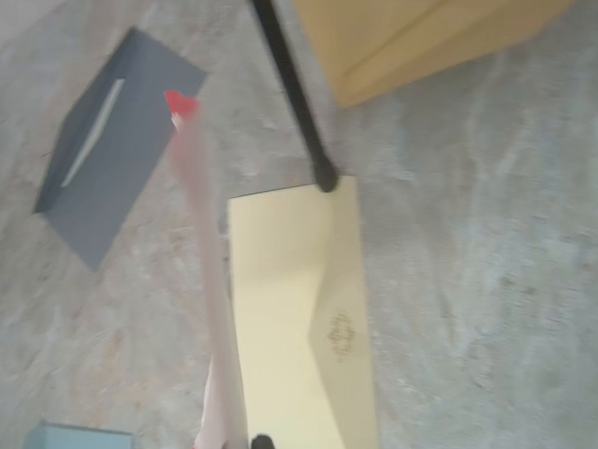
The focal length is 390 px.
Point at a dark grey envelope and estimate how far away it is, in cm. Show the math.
Pixel: (85, 208)
Edge pixels: (59, 233), (164, 46)
Apparent span = √((164 - 59)² + (233 - 46)²) = 214 px
Real span ≈ 22.4 cm
Depth = focal length · real span / apparent span = 390 · 22.4 / 214 = 40.8 cm
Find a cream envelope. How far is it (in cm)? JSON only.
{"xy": [298, 278], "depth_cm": 32.0}
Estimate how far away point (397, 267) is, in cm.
28.9
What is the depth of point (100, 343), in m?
0.400
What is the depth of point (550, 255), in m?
0.251
